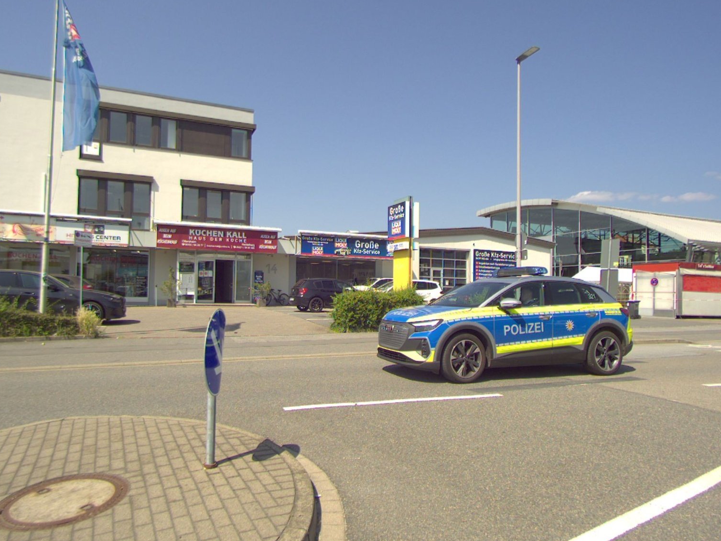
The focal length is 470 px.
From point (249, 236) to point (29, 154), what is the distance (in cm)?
1120

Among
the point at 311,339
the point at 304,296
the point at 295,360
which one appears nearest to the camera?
the point at 295,360

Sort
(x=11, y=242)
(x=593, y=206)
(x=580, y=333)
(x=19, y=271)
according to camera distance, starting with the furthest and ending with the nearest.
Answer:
1. (x=593, y=206)
2. (x=19, y=271)
3. (x=11, y=242)
4. (x=580, y=333)

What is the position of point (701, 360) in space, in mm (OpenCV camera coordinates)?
(6911, 1759, 10113)

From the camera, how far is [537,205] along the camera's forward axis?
1907 inches

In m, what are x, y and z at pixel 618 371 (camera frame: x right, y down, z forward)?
(4.44, 1.67, 8.46)

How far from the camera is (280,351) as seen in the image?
1005cm

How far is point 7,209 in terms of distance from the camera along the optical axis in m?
21.3

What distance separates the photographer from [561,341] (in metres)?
7.81

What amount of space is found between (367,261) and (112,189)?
17174 millimetres

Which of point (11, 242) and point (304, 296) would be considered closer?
point (304, 296)

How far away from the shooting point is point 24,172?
71.0 ft

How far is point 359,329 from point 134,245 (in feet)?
46.9

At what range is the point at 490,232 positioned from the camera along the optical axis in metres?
33.5

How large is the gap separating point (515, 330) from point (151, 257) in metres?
21.3

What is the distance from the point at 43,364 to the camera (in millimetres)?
7921

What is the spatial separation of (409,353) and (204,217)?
68.0 ft

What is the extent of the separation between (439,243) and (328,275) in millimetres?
9301

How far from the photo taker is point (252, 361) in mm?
8914

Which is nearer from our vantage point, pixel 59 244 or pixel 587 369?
pixel 587 369

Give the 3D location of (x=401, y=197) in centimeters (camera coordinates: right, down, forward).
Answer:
(137, -240, 1628)

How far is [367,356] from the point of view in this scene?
386 inches

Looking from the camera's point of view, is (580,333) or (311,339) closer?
(580,333)
